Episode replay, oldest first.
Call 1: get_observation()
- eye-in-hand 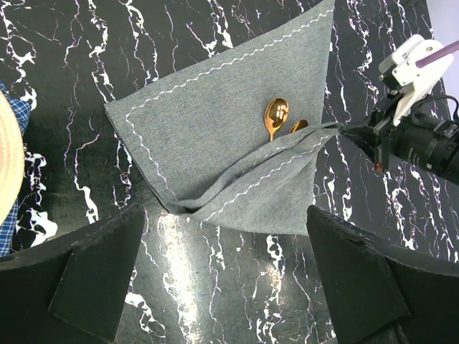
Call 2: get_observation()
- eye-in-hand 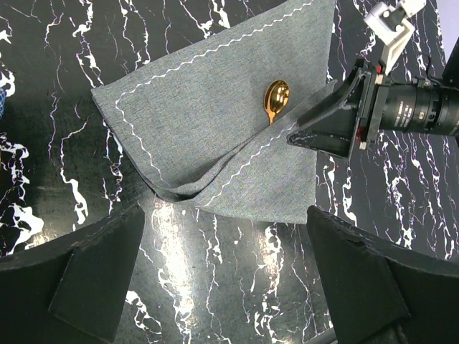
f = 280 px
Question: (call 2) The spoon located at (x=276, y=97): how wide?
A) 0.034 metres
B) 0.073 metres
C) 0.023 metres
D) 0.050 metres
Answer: A

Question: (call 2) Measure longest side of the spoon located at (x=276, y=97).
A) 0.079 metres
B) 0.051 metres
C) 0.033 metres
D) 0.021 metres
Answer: B

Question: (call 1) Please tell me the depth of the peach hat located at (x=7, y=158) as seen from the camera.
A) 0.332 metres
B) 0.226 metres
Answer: B

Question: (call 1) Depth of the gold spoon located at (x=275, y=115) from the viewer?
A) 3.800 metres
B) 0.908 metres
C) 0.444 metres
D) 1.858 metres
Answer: C

